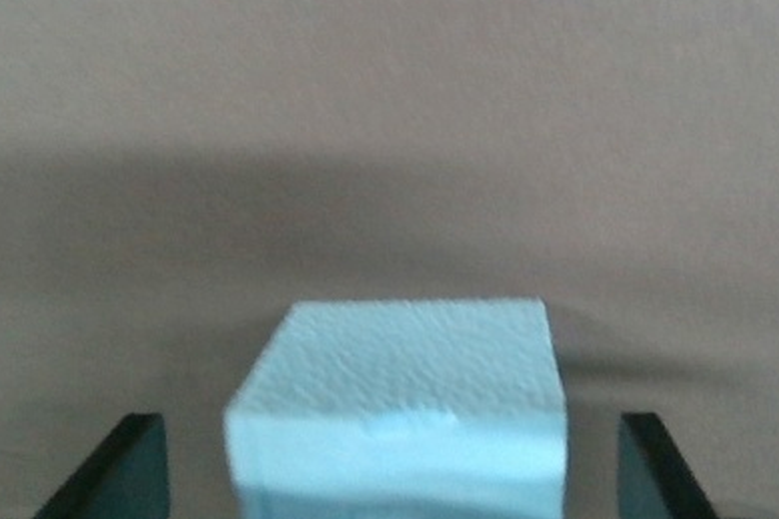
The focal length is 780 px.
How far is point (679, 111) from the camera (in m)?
0.18
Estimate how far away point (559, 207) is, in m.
0.18
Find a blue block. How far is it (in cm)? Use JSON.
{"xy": [397, 425], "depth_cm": 12.6}
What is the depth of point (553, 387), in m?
0.14
